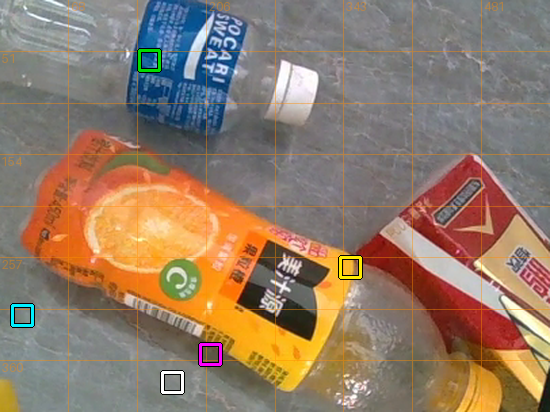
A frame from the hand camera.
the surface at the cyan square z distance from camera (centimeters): 23.4
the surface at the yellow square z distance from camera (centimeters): 21.5
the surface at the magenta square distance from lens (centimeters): 24.6
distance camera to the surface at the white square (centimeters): 23.7
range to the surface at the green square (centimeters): 23.8
